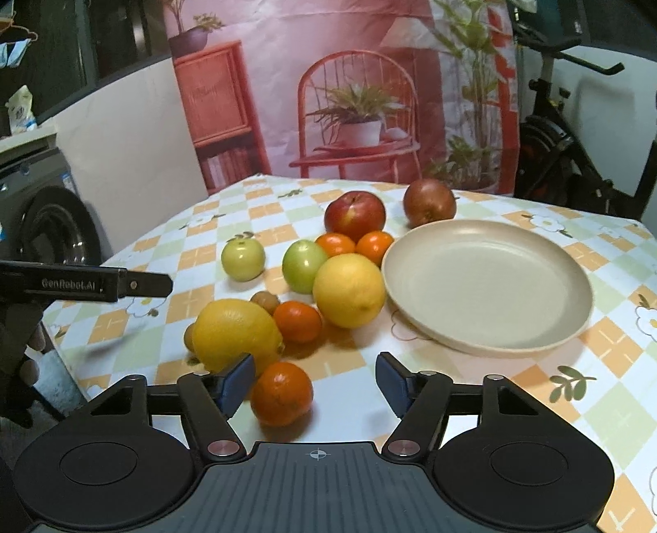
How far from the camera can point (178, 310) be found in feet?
0.98

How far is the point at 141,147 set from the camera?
1009 mm

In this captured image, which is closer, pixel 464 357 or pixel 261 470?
pixel 261 470

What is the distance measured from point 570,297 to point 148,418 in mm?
297

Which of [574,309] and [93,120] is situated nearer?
[574,309]

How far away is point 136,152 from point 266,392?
125.9cm

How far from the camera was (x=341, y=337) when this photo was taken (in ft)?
0.76

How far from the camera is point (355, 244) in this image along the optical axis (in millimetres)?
314

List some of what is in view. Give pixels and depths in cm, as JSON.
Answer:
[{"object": "printed backdrop", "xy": [348, 90], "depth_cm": 80.4}, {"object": "lemon", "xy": [234, 334], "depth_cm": 18.6}, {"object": "dark red apple", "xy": [428, 201], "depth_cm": 32.0}, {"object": "white panel", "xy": [123, 144], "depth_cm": 97.7}, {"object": "beige plate", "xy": [488, 287], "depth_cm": 24.4}]

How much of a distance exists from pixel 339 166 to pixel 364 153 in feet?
0.30

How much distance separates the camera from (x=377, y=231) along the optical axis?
30.2cm

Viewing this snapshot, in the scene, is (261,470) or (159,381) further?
(159,381)

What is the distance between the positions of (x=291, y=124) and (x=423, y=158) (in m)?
0.48

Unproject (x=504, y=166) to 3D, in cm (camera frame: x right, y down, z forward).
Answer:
(78.7, -49.9, 102.6)

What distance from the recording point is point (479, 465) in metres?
0.05

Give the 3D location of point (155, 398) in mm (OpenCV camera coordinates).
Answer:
(-49, 34, 81)

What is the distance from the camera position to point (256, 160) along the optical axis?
873mm

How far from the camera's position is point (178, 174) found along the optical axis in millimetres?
1107
